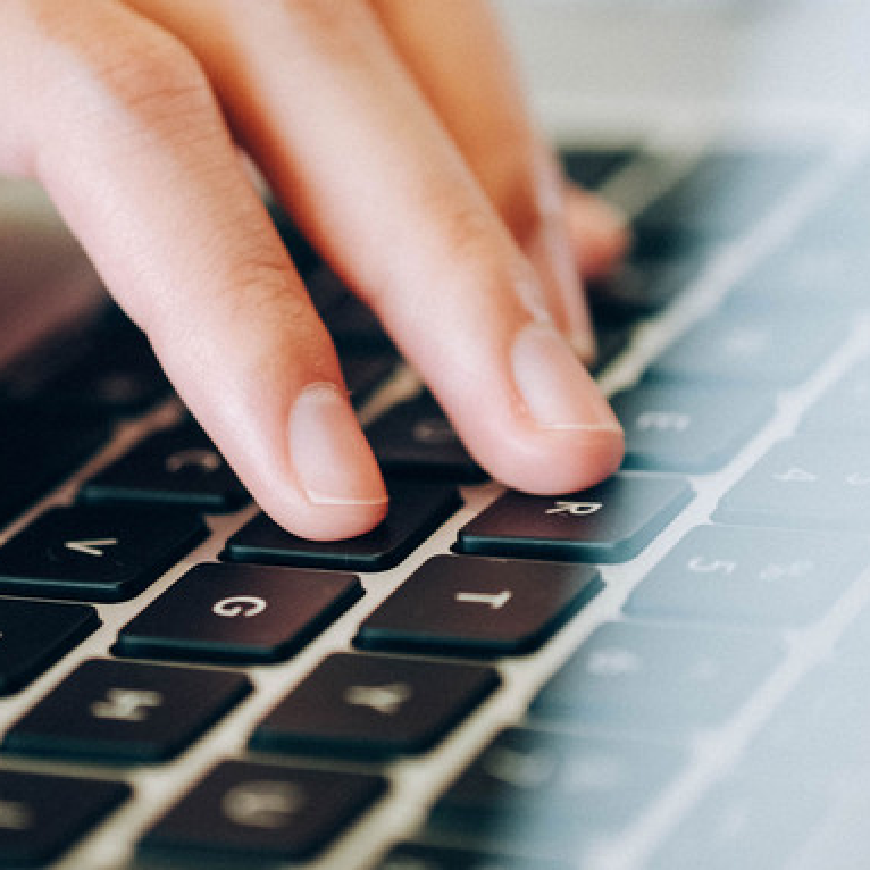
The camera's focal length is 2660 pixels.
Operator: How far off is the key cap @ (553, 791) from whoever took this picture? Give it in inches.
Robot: 7.3
